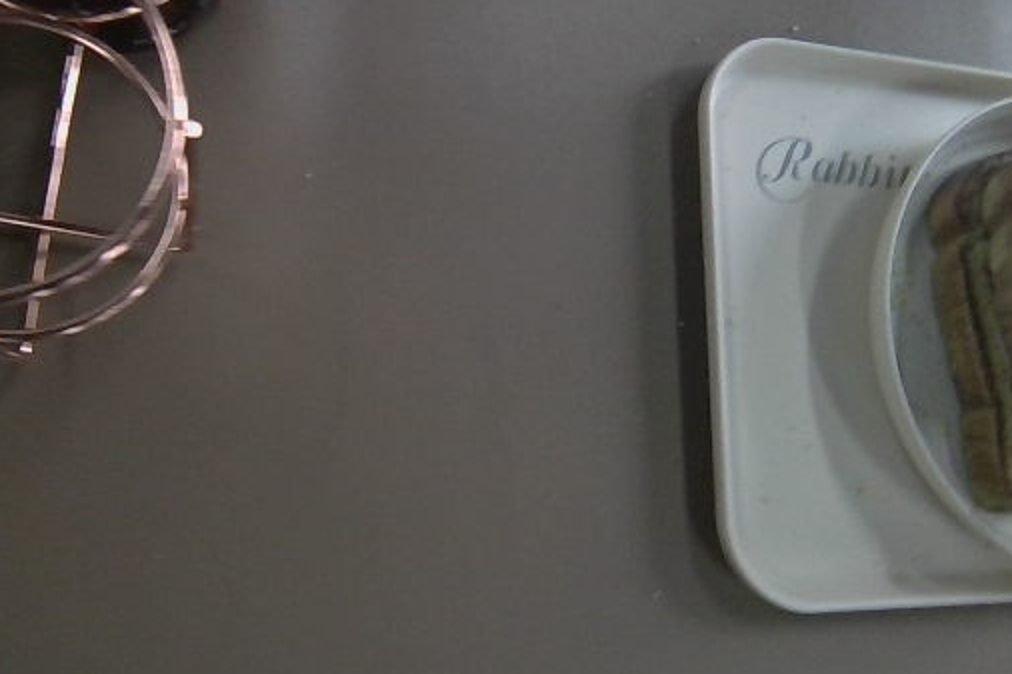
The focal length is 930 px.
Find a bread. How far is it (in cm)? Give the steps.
Position in the image: (999, 217)
Endpoints: (999, 157), (999, 511)
Size in the image = 511 - 157 = 354 px
Real size ≈ 13.6 cm
Distance = focal length × real size / size in the image = 930 × 13.6 / 354 = 35.7 cm
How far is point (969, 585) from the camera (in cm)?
36.5
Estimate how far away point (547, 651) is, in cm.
32.0
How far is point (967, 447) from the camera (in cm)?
36.8
